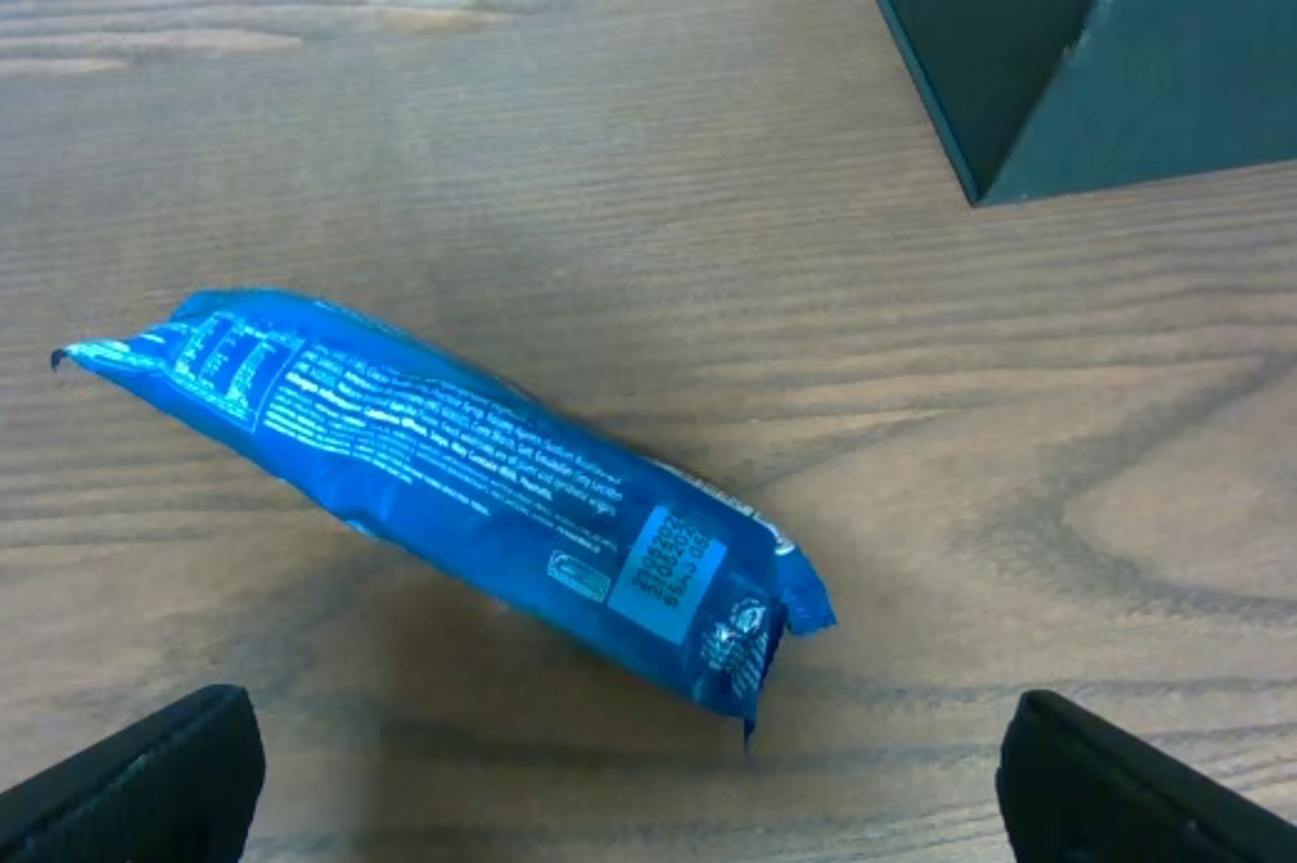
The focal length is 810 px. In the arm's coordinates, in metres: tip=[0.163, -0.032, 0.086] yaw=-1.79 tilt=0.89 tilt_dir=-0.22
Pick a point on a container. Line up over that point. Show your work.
Container: pixel (1166, 90)
Spot straight below the gripper: (617, 777)
Error right in the image ~ 0.142 m
Error up in the image ~ 0.163 m
Image right, in the arm's axes = (cos(yaw), sin(yaw)) = (cos(-1.79), sin(-1.79)) = (-0.217, -0.976)
Image up, in the arm's axes = (-sin(yaw), cos(yaw)) = (0.976, -0.217)
Move = error right * image right + error up * image up = 0.142 * (-0.217, -0.976) + 0.163 * (0.976, -0.217) = (0.128, -0.174) m
New position = tip + move = (0.163, -0.032) + (0.128, -0.174) = (0.291, -0.206) m
Length of the move = sqrt(0.128**2 + (-0.174)**2) = 0.216 m
Lined up before the move (within 0.02 m)? 0.216 >= 0.02, so no
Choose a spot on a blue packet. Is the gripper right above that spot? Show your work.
Blue packet: pixel (445, 497)
Spot straight below the gripper: (617, 777)
Error right in the image ~ -0.038 m
Error up in the image ~ 0.055 m
Image right, in the arm's axes = (cos(yaw), sin(yaw)) = (cos(-1.79), sin(-1.79)) = (-0.217, -0.976)
Image up, in the arm's axes = (-sin(yaw), cos(yaw)) = (0.976, -0.217)
Move = error right * image right + error up * image up = -0.038 * (-0.217, -0.976) + 0.055 * (0.976, -0.217) = (0.062, 0.025) m
New position = tip + move = (0.163, -0.032) + (0.062, 0.025) = (0.225, -0.007) m
Length of the move = sqrt(0.062**2 + 0.025**2) = 0.067 m
Lined up (within 0.02 m)? 0.067 >= 0.02, so no
